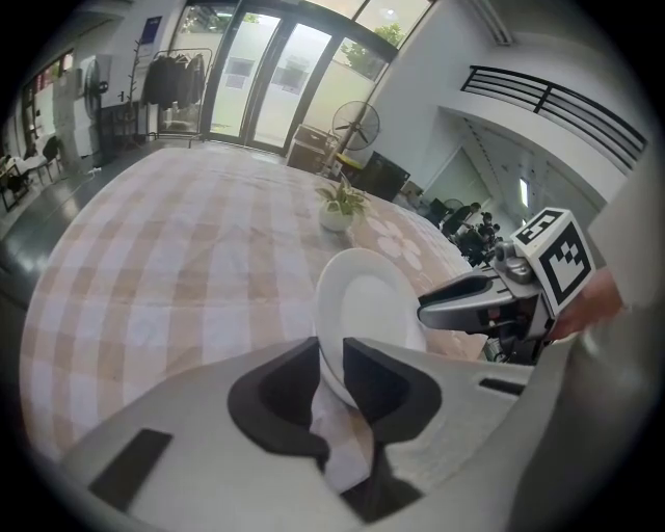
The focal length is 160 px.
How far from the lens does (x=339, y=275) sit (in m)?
0.140

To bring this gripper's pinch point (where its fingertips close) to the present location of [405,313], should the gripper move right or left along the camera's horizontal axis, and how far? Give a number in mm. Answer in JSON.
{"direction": "right", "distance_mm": 79}

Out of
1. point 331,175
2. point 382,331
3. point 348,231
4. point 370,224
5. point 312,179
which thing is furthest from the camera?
point 331,175

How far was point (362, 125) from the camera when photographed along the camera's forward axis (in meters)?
2.001

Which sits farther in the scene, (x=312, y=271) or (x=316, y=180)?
(x=316, y=180)

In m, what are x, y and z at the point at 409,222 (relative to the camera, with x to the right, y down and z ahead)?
(0.311, -0.145, 0.548)

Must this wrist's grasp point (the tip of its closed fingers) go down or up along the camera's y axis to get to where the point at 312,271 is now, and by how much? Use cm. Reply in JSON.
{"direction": "up", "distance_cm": 3.9}

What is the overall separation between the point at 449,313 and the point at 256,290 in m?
0.200

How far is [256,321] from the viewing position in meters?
0.130

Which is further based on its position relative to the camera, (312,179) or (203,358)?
(312,179)

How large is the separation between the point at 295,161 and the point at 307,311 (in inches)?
96.50

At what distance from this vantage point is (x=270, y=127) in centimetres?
211.5

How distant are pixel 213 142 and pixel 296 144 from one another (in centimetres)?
161.2

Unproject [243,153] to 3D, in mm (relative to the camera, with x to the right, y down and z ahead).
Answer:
(-1395, -1763, 2058)

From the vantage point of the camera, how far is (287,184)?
0.322 meters

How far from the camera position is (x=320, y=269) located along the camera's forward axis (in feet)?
0.673

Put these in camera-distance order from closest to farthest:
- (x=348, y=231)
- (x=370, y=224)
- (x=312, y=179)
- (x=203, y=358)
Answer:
(x=203, y=358)
(x=348, y=231)
(x=370, y=224)
(x=312, y=179)

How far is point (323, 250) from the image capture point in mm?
231

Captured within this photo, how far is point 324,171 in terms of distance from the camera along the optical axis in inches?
92.38

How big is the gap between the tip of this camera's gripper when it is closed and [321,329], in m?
0.014

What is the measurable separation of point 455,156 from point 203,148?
522.0 centimetres

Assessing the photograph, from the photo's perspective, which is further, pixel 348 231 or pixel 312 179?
pixel 312 179

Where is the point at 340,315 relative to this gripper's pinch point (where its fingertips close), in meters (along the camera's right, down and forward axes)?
(0.002, -0.007, 0.017)

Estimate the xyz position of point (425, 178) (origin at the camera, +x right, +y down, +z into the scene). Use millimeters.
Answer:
(2344, -2003, 3153)

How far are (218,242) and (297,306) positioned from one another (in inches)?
4.73

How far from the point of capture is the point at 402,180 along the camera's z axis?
2343 millimetres

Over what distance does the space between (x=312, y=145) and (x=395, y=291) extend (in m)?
2.676
